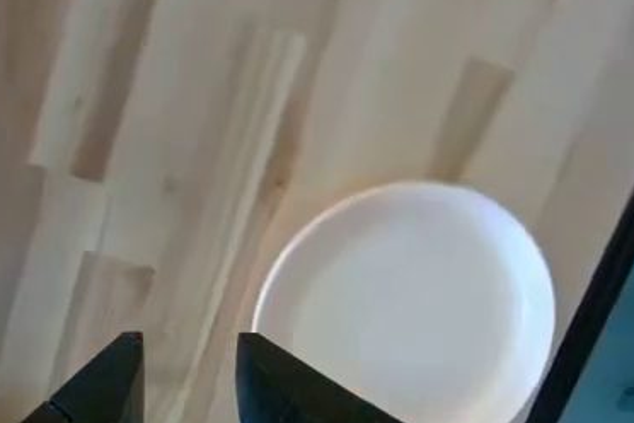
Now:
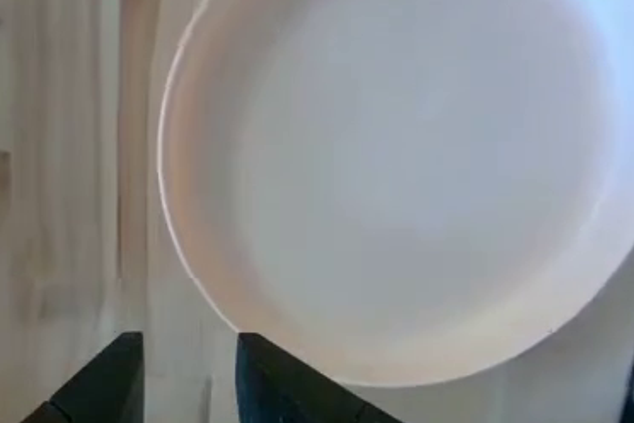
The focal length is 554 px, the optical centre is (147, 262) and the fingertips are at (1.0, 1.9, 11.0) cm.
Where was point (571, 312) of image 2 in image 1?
out of view
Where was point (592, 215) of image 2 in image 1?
[494, 386]
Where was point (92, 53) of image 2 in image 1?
[228, 224]
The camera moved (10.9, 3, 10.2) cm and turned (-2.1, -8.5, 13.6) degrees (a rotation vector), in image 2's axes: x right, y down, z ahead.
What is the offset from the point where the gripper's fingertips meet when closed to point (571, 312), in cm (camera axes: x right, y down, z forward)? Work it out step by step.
Same point in image 1: out of view, so can't triangulate
Depth by eye ≈ 21.5 cm
Right of the camera ≈ 16.7 cm
Down from the camera ≈ 2.0 cm
Offset = (right, down, depth) - fingertips = (16.7, 2.0, 21.5) - (1.0, 1.9, 11.0) = (15.7, 0.1, 10.5) cm
Between the fingers? no
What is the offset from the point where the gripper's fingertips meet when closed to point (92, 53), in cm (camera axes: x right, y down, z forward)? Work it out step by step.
Same point in image 1: (228, 224)
Lens distortion: small
Without the rotation = (228, 224) rotated by (2.1, 8.5, -13.6) degrees = (300, 174)
Shift in x = 300 - 92 = 208 px
Pixels from centre = 300 - 147 = 153 px
Depth = (focal length × move right - pixels from centre × move ahead) / shift = (554 × 10.9 - 153 × 10.2) / 208 = (6038.6 - 1560.6) / 208 = 4478 / 208 = 21.5 cm
Right of the camera = (x - centre x) × depth / focal length = (92 - 147) × 21.5 / 554 = -2.1 cm
Down from the camera = (y - centre y) × depth / focal length = (53 - 262) × 21.5 / 554 = -8.1 cm
Offset = (right, down, depth) - fingertips = (-2.1, -8.1, 21.5) - (1.0, 1.9, 11.0) = (-3.1, -10.0, 10.5) cm
Between the fingers? no
